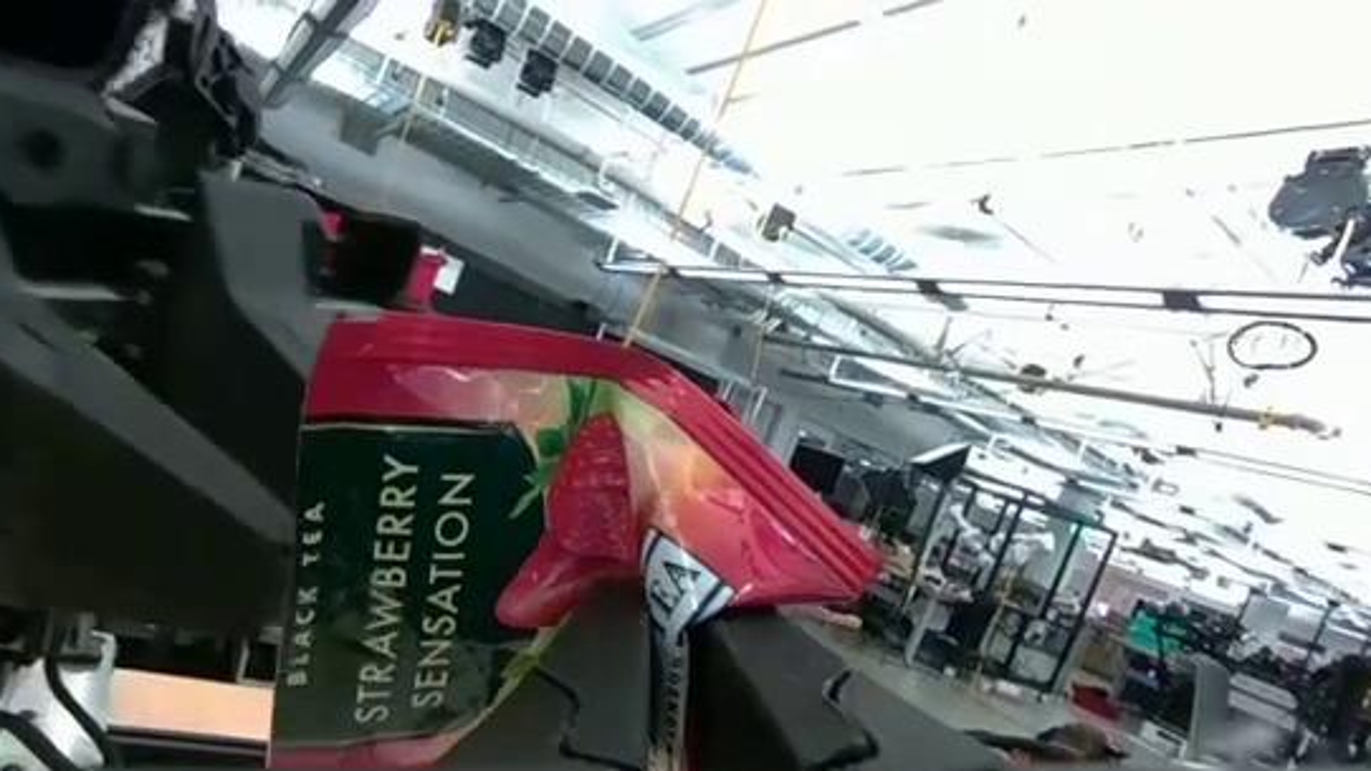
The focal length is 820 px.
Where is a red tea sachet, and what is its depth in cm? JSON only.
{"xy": [456, 557], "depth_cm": 9.8}
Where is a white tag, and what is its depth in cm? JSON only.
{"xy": [656, 580], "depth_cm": 9.2}
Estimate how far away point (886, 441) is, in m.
5.436
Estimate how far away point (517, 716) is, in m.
0.065
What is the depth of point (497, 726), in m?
0.063
